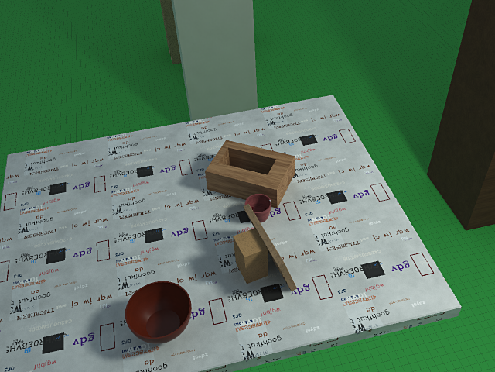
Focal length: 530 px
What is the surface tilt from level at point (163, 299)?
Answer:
~55 degrees
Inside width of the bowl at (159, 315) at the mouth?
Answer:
~94 mm
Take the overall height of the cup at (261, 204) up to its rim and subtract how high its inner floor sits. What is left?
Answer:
~30 mm
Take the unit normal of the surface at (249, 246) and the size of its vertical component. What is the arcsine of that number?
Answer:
~90 degrees
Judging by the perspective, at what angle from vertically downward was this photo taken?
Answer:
~45 degrees
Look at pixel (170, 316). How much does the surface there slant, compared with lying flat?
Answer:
~0 degrees
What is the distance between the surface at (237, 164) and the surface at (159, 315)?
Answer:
~362 mm
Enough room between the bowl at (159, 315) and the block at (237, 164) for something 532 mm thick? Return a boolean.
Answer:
false
